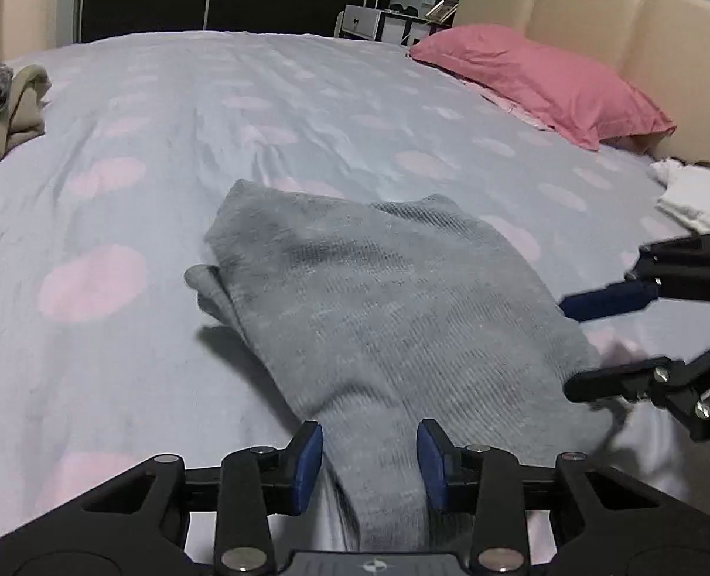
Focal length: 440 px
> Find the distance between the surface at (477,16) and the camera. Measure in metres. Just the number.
1.466
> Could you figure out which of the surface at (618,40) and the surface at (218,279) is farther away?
surface at (618,40)
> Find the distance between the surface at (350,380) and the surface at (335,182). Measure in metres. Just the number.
0.261
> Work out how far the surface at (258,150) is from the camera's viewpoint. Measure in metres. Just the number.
0.411
